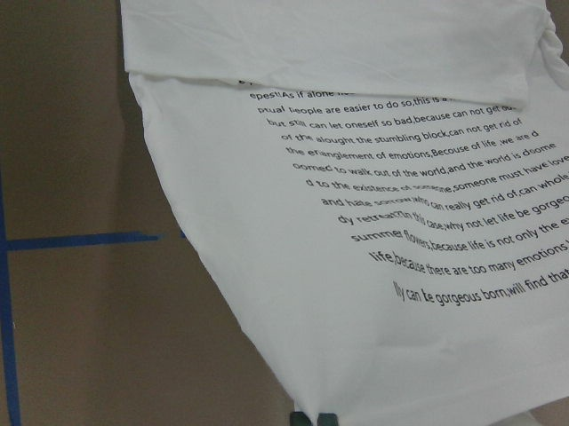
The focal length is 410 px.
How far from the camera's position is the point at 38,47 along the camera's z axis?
35.0 cm

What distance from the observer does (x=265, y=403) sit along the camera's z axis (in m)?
0.42

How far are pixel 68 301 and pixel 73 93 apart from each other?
182 mm

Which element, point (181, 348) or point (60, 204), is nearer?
point (60, 204)

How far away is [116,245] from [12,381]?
0.15 metres

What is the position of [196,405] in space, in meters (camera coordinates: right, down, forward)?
(-0.086, 0.185, 0.402)

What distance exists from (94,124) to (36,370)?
0.732 feet

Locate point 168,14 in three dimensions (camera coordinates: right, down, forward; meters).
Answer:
(-0.098, -0.169, 0.346)

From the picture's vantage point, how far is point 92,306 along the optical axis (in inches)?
14.56

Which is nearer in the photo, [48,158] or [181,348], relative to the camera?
[48,158]

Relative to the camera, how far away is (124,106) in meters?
0.37

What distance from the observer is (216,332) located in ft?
1.32

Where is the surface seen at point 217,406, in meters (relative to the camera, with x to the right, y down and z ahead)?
(-0.067, 0.189, 0.407)

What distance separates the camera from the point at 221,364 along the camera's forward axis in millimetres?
406

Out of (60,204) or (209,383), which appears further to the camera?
(209,383)

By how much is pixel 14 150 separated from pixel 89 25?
124 millimetres

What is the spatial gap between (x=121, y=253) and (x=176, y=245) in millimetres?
48

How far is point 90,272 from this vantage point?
1.202ft

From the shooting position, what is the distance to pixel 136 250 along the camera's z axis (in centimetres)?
37.6

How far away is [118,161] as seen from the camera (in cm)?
37.3

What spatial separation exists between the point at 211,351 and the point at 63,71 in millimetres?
287
